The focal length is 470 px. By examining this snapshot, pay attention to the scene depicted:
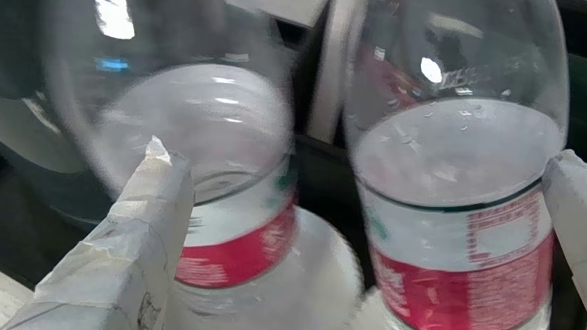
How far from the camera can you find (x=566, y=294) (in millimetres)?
219

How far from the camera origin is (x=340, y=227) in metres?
0.258

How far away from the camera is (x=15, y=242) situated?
0.923 feet

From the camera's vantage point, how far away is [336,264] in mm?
239

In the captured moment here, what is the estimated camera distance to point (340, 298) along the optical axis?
0.229 meters

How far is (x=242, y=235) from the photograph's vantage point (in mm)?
166

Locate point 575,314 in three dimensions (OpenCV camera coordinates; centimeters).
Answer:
(13.8, 7.3, 21.3)

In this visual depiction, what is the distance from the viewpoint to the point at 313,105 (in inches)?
10.06

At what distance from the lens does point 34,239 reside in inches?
11.08

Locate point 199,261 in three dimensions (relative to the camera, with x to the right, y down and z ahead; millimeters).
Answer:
(-34, 36, 174)

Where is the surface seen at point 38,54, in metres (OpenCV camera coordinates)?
(-0.091, -0.039, 0.179)

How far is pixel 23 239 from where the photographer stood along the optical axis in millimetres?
282
